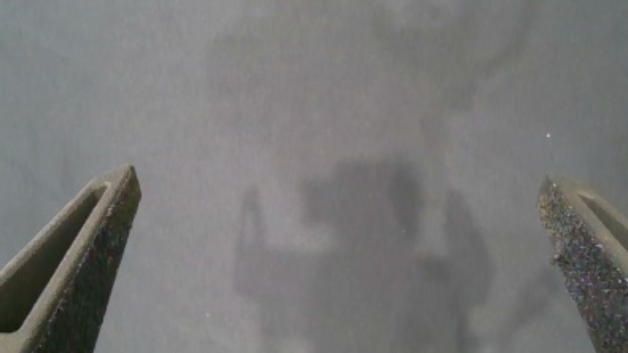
The spot at pixel x=253, y=315 is at a depth of 28 centimeters.
The spot at pixel x=361, y=8 sits 27 centimeters from the camera.
The scene depth at the spot at pixel x=245, y=231 is 28 centimeters.
Relative to the camera, the spot at pixel x=201, y=228 sits at a depth of 28 centimeters.
Along the camera's viewing axis, the spot at pixel x=557, y=99 is 26 centimeters out.
Taking depth into account, the spot at pixel x=201, y=228 and the spot at pixel x=398, y=294 are 11 centimeters apart.
